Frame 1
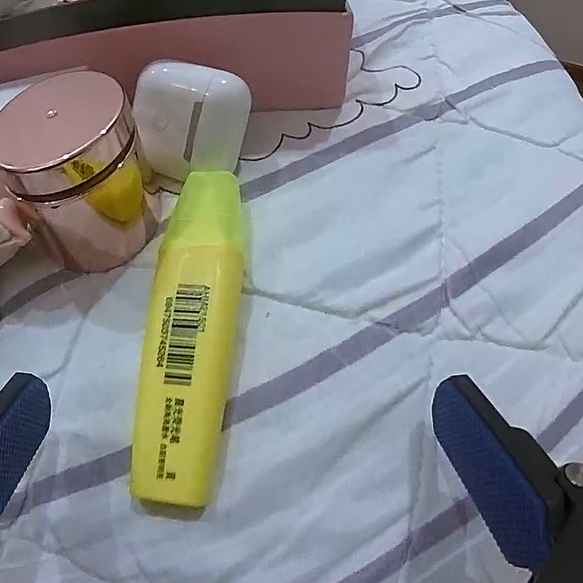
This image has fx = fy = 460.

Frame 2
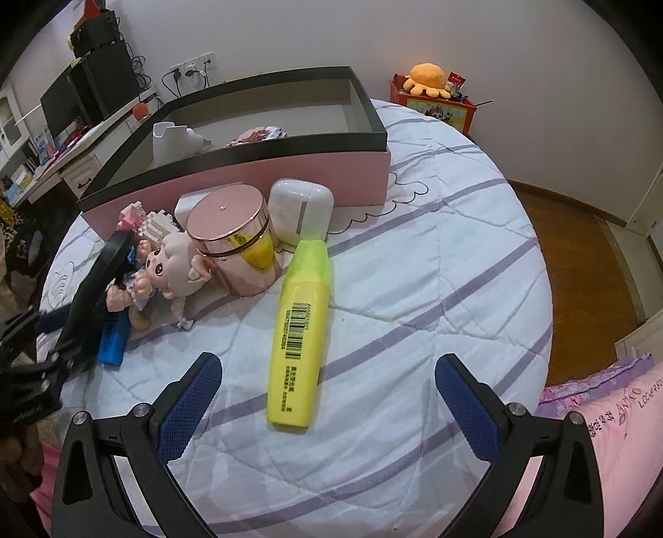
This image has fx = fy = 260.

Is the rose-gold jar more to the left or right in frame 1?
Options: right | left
left
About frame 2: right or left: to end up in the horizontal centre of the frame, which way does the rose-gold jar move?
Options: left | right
right
